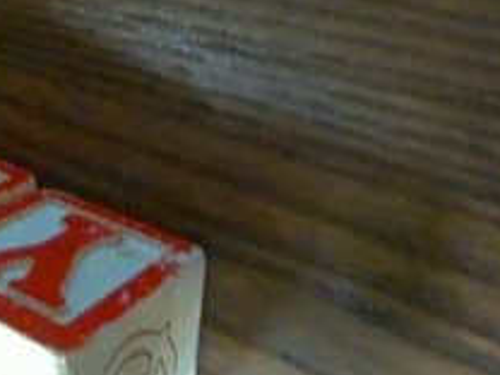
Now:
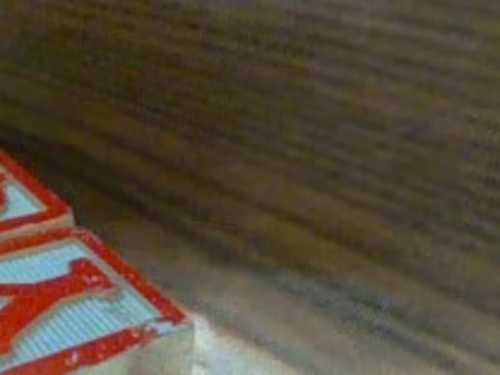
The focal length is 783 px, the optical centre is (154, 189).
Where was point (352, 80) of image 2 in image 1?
[222, 7]
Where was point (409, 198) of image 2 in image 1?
[289, 128]
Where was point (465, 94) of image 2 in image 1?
[336, 12]
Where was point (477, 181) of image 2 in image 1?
[354, 104]
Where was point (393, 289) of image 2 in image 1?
[281, 227]
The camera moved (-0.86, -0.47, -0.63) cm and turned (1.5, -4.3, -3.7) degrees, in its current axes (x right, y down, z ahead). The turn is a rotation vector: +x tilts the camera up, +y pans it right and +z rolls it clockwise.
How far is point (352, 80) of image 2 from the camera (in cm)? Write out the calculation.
In image 1: (222, 7)
Lens distortion: small
With the camera's turn undone = (222, 7) rotated by (-1.5, 4.3, 3.7) degrees = (292, 33)
Shift in x = 292 − 352 = -60 px
Pixels from centre = 292 − 154 = 138 px
Depth = (focal length × move right − pixels from centre × move ahead) ÷ shift = (783 × (-0.86) − 138 × (-0.63)) ÷ (-60) = (-673.38 − (-86.94)) ÷ (-60) = -586.44 ÷ (-60) = 9.8 cm
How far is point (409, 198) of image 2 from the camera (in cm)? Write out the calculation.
In image 1: (289, 128)
Lens distortion: small
With the camera's turn undone = (289, 128) rotated by (-1.5, 4.3, 3.7) degrees = (353, 159)
Shift in x = 353 − 409 = -56 px
Pixels from centre = 353 − 154 = 199 px
Depth = (focal length × move right − pixels from centre × move ahead) ÷ shift = (783 × (-0.86) − 199 × (-0.63)) ÷ (-56) = (-673.38 − (-125.37)) ÷ (-56) = -548.01 ÷ (-56) = 9.8 cm
